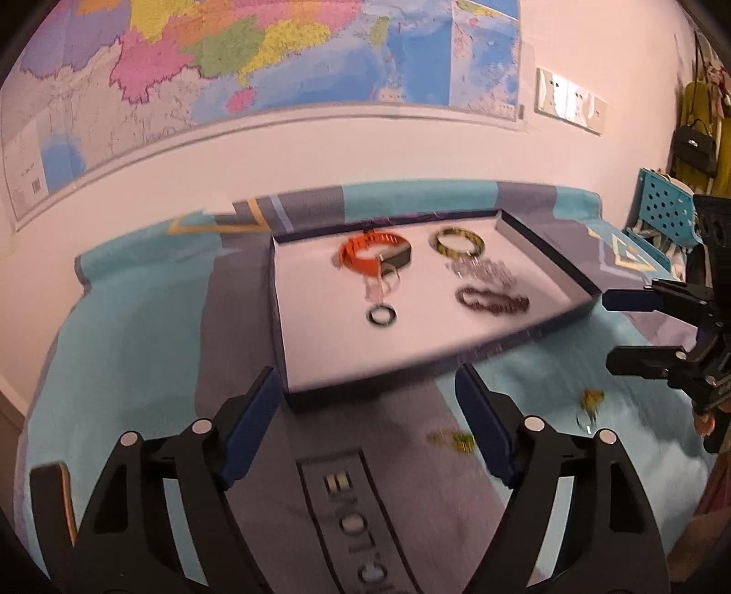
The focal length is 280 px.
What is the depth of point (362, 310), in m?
0.235
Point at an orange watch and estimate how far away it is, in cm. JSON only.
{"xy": [397, 256], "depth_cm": 26.4}
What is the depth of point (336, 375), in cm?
18.6
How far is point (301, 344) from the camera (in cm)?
20.5
